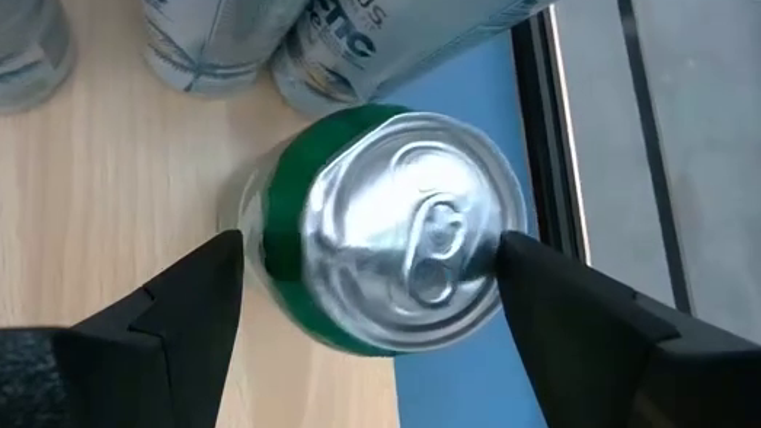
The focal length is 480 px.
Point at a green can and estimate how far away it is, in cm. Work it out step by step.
Pixel: (392, 251)
Opposite edges: (340, 350), (431, 112)
Size in the image = √((431 - 340)² + (350 - 112)²) = 255 px
True size ≈ 5.8 cm
Depth = focal length × true size / size in the image = 480 × 5.8 / 255 = 10.9 cm
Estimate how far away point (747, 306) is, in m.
1.542
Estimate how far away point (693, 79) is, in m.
1.636
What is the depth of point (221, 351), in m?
0.090
